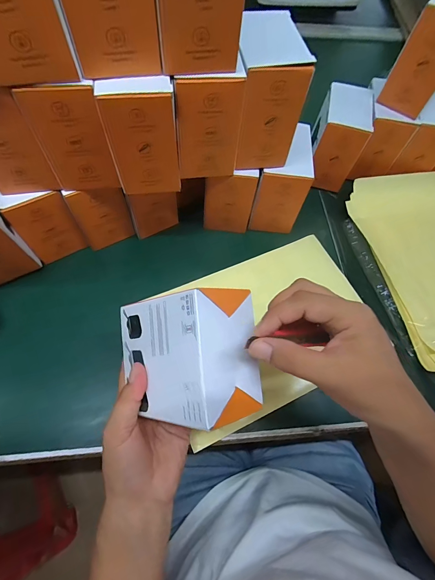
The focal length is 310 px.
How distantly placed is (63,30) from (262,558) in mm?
495

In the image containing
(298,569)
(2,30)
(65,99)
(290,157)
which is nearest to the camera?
(2,30)

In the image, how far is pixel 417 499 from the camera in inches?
9.91

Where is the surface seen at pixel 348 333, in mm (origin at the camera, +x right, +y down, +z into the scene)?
(93, 31, 221)

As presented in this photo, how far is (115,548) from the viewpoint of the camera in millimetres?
253

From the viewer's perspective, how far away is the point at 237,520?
0.37 m

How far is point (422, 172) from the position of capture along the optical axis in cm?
47.8

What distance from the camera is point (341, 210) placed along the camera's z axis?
1.585 ft

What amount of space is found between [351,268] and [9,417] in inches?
18.51

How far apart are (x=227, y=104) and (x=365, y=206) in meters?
0.29

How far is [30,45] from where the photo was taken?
0.22 metres

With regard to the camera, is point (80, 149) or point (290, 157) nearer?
point (80, 149)

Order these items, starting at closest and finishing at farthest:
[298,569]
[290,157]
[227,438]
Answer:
[298,569] < [227,438] < [290,157]

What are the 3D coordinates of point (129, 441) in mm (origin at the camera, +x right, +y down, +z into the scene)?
(-72, 123, 254)

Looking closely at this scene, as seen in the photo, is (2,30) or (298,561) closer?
(2,30)

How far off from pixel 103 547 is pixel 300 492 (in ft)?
0.85

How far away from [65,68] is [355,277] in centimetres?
40.0

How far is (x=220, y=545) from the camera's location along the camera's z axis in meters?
0.35

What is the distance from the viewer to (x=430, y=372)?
38.3 cm

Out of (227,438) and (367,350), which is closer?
(367,350)

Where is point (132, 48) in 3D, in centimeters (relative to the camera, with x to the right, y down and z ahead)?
(-6.4, -18.4, 23.7)

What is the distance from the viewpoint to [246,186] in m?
0.38

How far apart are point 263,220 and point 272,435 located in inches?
10.99
